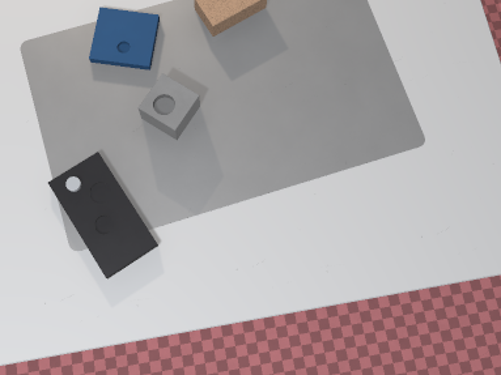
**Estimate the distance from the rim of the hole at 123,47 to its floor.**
0.3 inches

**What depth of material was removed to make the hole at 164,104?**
0.5 inches

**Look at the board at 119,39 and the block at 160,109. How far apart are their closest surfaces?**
1.4 inches

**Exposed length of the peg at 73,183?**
0.3 inches

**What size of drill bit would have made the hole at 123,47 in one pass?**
0.8 inches

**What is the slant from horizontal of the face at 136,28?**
0 deg

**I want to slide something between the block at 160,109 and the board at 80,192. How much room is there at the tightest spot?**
3.4 inches

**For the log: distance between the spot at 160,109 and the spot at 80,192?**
6.9 inches

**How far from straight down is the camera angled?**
13 deg

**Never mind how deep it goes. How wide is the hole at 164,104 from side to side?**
1.3 inches

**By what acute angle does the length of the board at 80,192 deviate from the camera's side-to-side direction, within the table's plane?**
56 deg

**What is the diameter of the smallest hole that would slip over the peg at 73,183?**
0.9 inches

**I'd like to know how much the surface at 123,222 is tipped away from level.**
0 deg

